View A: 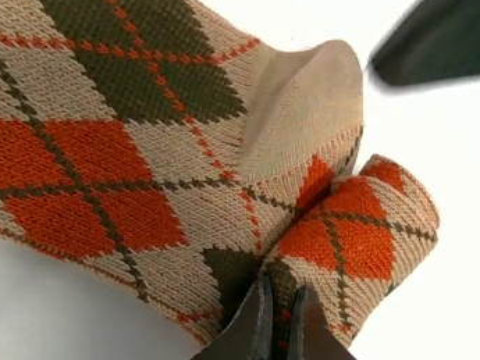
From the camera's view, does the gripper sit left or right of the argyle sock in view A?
right
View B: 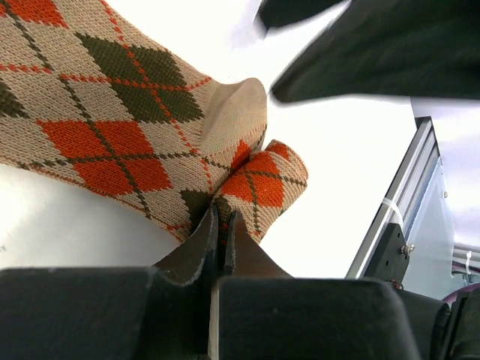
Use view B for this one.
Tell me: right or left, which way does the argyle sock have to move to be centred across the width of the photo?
right
